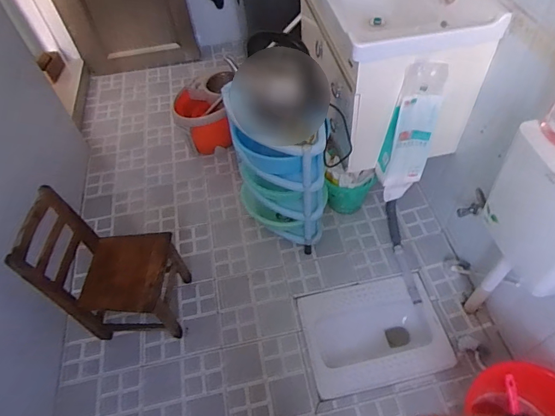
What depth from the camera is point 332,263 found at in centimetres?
168.4

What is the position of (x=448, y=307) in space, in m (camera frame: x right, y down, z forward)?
(0.676, 0.392, 1.527)

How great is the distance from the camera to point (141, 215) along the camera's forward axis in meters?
1.894

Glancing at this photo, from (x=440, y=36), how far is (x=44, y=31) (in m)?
2.214

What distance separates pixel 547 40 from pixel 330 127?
27.97 inches

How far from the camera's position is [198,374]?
4.761 ft

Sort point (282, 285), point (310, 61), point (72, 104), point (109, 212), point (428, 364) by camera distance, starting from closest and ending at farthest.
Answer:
1. point (310, 61)
2. point (428, 364)
3. point (282, 285)
4. point (109, 212)
5. point (72, 104)

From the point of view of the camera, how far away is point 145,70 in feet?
8.309

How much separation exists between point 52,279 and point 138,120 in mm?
1230

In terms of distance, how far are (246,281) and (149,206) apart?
0.641m

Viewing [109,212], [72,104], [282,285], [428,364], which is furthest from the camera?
[72,104]

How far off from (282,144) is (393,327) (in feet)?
2.946

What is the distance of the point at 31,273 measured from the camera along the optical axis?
1177 mm

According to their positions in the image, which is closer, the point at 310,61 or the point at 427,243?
the point at 310,61

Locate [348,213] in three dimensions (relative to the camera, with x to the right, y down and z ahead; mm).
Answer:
(332, 24, 1817)

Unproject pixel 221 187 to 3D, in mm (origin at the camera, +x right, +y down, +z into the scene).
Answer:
(-270, -100, 1941)

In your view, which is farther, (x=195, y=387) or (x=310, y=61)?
(x=195, y=387)

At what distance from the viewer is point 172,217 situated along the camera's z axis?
1.875 metres

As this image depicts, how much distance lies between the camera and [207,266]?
1689 millimetres

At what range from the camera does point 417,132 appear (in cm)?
131.1

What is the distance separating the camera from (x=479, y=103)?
1323mm

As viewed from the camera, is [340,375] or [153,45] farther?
[153,45]

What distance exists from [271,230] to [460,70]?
988mm
